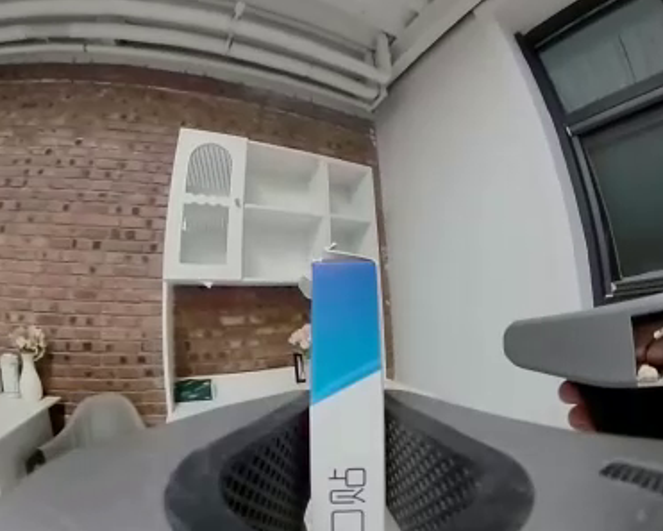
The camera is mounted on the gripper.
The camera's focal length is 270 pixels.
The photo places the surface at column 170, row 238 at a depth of 0.97 m.
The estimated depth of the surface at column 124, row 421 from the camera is 0.91 m.
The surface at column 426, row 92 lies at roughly 1.52 m from the camera.
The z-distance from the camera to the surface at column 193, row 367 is 1.23 m.
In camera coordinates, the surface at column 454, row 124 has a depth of 1.33 m.
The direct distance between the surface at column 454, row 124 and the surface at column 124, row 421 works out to 2.21 m.
